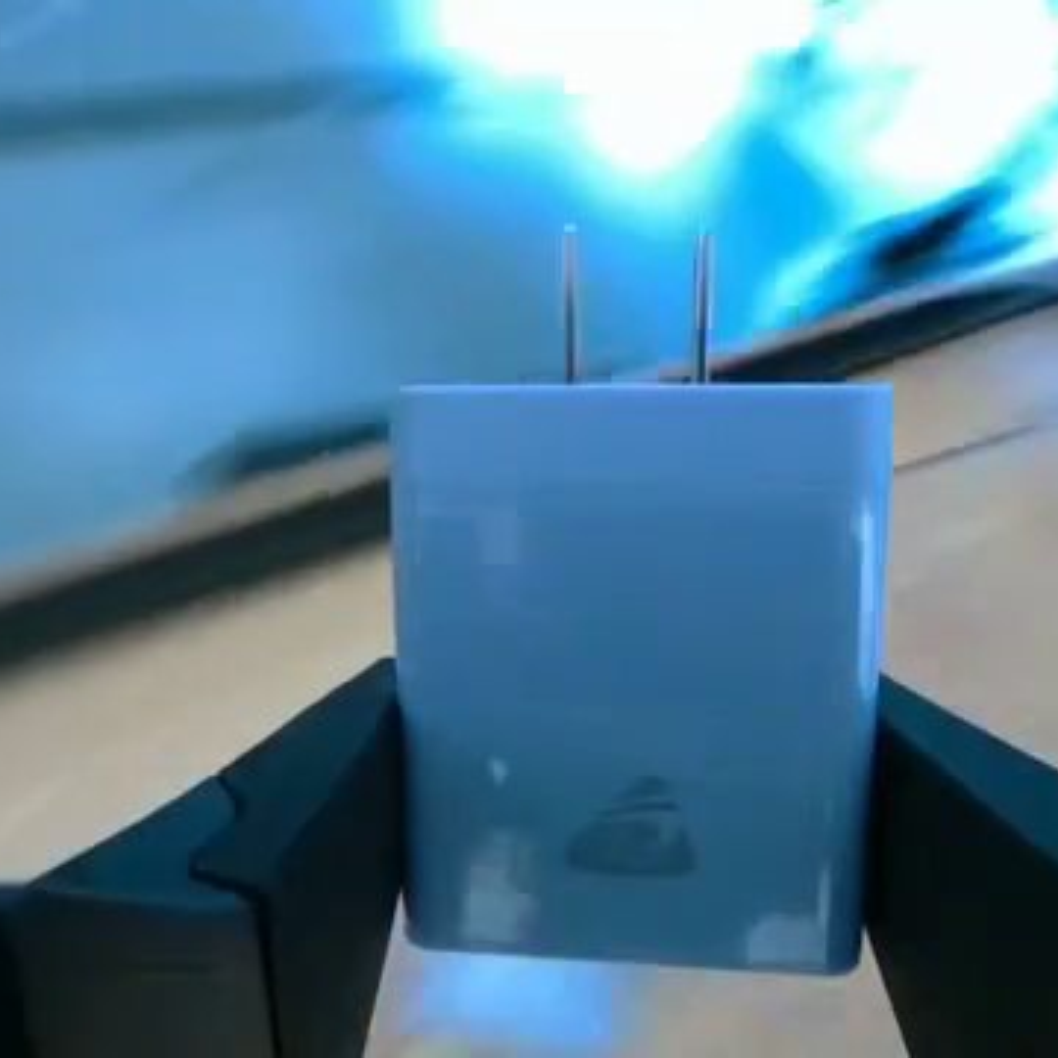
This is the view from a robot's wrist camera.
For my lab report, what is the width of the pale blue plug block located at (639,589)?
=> 4.5 cm
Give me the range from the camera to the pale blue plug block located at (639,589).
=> 9.0 cm
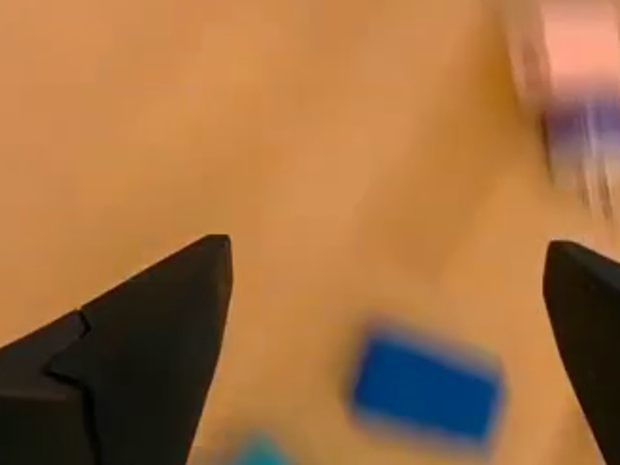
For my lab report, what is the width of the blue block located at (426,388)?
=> 4.0 cm
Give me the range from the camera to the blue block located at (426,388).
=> 25.9 cm
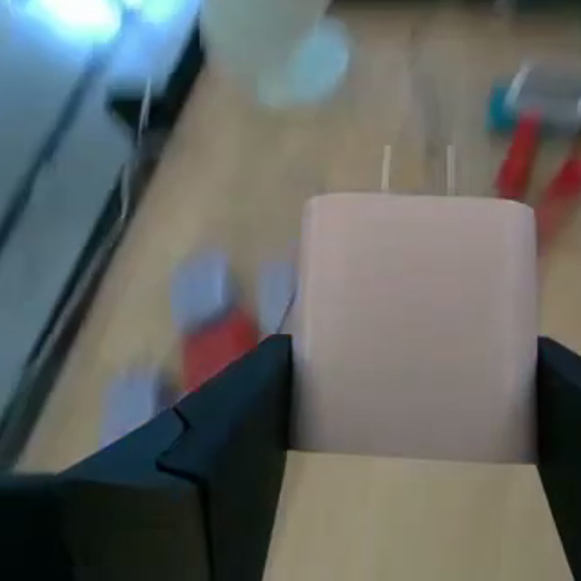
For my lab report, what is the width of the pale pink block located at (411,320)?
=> 4.2 cm
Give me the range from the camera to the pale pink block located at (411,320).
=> 9.9 cm
